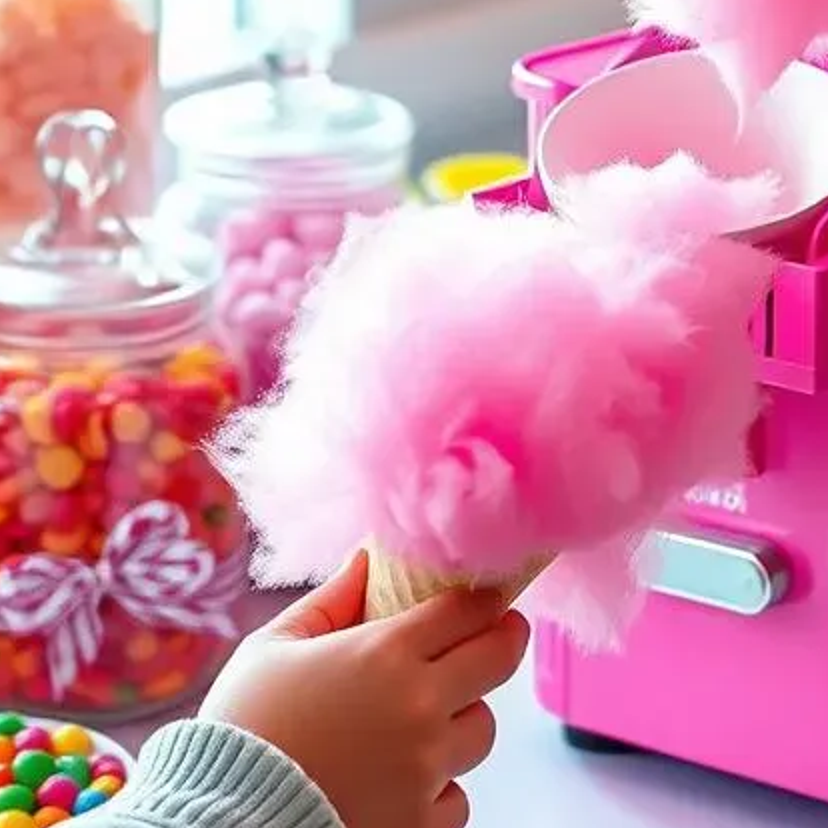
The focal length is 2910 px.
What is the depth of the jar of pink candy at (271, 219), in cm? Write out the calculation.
Edges: (400, 104), (228, 351)
Real size ≈ 12.0 cm
Size in the image = sqrt((400 - 228)^2 + (351 - 104)^2) = 301 px
Depth = focal length * real size / size in the image = 2910 * 12.0 / 301 = 116.0 cm
